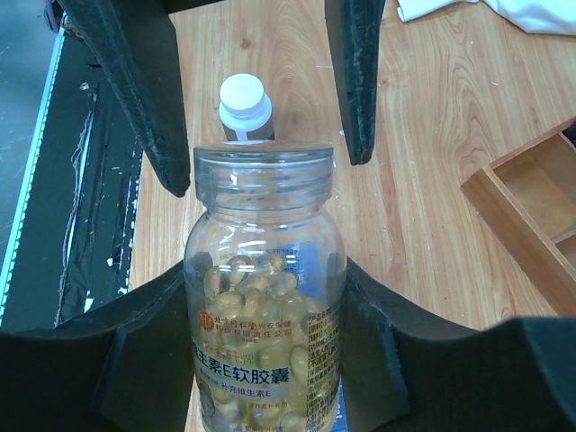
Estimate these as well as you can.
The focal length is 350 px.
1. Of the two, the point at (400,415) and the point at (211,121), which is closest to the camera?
point at (400,415)
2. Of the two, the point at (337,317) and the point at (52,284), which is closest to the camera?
point at (337,317)
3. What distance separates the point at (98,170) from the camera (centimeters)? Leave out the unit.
38.1
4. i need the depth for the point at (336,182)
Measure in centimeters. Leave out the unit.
37.0
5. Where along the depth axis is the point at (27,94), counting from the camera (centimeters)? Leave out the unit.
41.6
